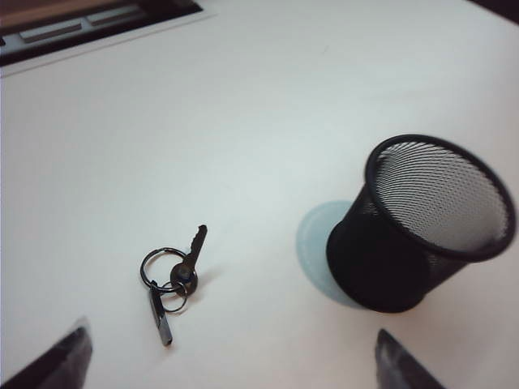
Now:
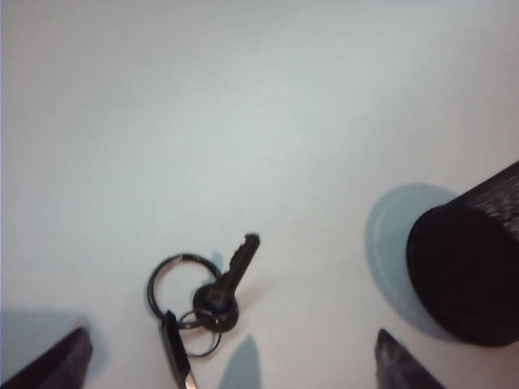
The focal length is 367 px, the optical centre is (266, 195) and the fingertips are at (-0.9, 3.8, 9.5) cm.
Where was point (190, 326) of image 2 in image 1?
[167, 290]
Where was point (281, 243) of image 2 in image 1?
[234, 240]
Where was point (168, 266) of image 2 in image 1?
[155, 256]
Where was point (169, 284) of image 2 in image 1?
[156, 268]
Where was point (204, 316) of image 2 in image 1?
[177, 285]
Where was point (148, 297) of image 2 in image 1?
[140, 272]
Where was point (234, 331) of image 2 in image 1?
[197, 297]
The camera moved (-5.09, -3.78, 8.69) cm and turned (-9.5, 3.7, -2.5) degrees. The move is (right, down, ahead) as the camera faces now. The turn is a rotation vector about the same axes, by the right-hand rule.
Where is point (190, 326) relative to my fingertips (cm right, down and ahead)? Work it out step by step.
In image 1: (167, 290)
Lens distortion: small
Without the rotation = (167, 290) rotated by (9.5, -3.7, 2.5) degrees = (141, 224)
Parallax in y = 224 - 326 = -102 px
Pixels from centre = 224 - 195 = 29 px
Depth = (focal length × move down - pixels from centre × move ahead) / parallax = (367 × (-3.78) - 29 × 8.69) / (-102) = (-1387.26 - 252.01) / (-102) = -1639.27 / (-102) = 16.1 cm
Right of the camera = (x - centre x) × depth / focal length = (190 - 266) × 16.1 / 367 = -3.3 cm
Down from the camera = (y - centre y) × depth / focal length = (326 - 195) × 16.1 / 367 = 5.7 cm
Offset = (right, down, depth) - fingertips = (-3.3, 5.7, 16.1) - (-0.9, 3.8, 9.5) = (-2.4, 1.9, 6.6) cm
Between the fingers? no
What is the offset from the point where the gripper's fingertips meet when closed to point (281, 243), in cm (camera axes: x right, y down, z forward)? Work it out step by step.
In image 1: (234, 240)
Lens distortion: small
Without the rotation = (234, 240) rotated by (9.5, -3.7, 2.5) degrees = (210, 177)
Parallax in x = 210 - 281 = -71 px
Pixels from centre = 210 - 266 = -56 px
Depth = (focal length × move right - pixels from centre × move ahead) / parallax = (367 × (-5.09) - (-56) × 8.69) / (-71) = (-1868.03 - (-486.64)) / (-71) = -1381.39 / (-71) = 19.5 cm
Right of the camera = (x - centre x) × depth / focal length = (281 - 266) × 19.5 / 367 = 0.8 cm
Down from the camera = (y - centre y) × depth / focal length = (243 - 195) × 19.5 / 367 = 2.6 cm
Offset = (right, down, depth) - fingertips = (0.8, 2.6, 19.5) - (-0.9, 3.8, 9.5) = (1.7, -1.2, 10.0) cm
Between the fingers? no
